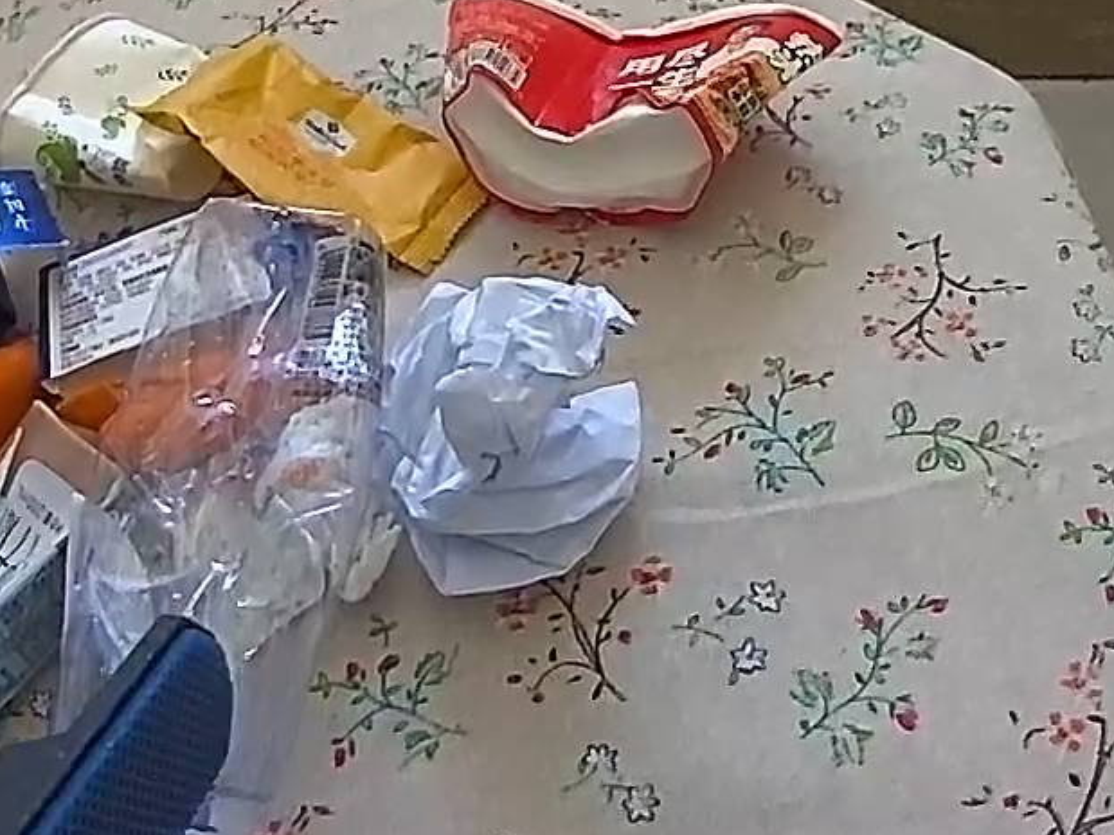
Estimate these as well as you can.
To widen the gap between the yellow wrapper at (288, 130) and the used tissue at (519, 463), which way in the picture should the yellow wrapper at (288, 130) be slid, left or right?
left
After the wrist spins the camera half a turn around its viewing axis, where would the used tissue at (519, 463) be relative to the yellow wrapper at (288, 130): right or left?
left
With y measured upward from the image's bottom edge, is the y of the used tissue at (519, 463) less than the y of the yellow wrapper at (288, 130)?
yes
